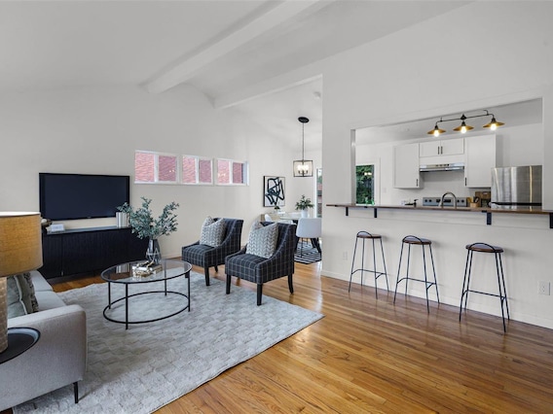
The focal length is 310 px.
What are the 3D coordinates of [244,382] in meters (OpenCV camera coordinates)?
(-0.22, 1.21, 2.13)

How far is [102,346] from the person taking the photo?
253cm

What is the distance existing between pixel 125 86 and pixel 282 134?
3980 millimetres

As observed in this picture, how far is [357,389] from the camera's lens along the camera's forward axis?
208 centimetres

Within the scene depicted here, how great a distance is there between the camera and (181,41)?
3923mm

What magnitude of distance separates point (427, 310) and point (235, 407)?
2.47m

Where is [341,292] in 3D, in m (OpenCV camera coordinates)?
(0.84, 1.11, 4.05)

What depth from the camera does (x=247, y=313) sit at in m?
3.27

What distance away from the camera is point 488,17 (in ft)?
10.9

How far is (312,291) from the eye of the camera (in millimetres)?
4083

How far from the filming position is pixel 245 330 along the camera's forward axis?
9.44 ft

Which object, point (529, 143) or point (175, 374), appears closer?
point (175, 374)

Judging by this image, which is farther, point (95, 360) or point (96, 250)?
point (96, 250)

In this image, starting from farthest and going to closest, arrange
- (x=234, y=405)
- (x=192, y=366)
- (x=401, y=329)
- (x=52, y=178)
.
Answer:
1. (x=52, y=178)
2. (x=401, y=329)
3. (x=192, y=366)
4. (x=234, y=405)

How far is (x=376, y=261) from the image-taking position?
4274mm

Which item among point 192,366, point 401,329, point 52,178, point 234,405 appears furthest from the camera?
point 52,178

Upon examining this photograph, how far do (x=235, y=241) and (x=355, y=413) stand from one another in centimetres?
303

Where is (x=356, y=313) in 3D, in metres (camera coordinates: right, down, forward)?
(0.86, 1.14, 3.36)

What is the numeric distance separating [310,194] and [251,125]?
8.77ft

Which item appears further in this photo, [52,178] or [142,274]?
[52,178]

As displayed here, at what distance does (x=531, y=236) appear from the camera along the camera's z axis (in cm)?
315

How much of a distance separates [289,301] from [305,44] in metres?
3.59

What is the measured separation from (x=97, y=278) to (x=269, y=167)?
15.9 ft
